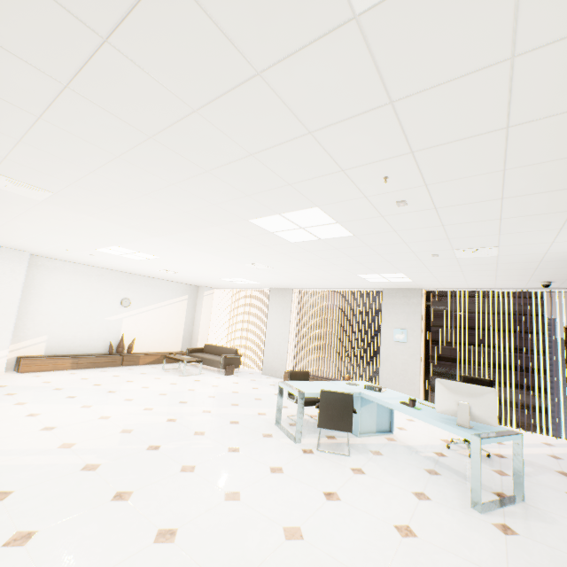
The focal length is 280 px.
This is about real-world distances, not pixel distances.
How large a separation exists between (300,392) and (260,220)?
2.74 m

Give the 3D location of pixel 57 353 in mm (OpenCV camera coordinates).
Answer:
(-6338, 1947, 7938)

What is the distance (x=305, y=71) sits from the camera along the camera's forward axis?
1.37 m

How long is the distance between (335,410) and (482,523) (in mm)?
1876

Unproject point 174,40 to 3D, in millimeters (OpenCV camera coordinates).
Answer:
(-491, -1092, 1272)

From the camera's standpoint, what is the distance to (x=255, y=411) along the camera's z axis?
5699 mm

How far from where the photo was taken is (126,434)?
4.12 metres

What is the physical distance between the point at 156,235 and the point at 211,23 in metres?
3.77

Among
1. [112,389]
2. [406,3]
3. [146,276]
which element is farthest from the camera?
[146,276]

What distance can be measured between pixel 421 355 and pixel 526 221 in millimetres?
5000

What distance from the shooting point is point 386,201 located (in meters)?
2.65

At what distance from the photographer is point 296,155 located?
2055mm

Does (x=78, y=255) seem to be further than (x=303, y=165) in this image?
Yes

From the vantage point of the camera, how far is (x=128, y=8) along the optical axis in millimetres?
1155

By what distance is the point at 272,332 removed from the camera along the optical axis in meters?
9.81

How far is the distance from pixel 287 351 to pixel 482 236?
6.98m

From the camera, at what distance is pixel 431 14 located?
3.54 ft

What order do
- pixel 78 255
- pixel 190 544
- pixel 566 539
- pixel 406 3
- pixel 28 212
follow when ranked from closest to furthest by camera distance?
pixel 406 3 < pixel 190 544 < pixel 566 539 < pixel 28 212 < pixel 78 255

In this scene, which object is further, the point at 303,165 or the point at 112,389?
the point at 112,389

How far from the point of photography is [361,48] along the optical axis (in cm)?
123

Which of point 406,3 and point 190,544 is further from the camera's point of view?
point 190,544

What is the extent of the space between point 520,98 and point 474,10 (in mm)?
601

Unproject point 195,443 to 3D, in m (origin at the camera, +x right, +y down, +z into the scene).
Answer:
(-1.25, 2.28, 4.04)
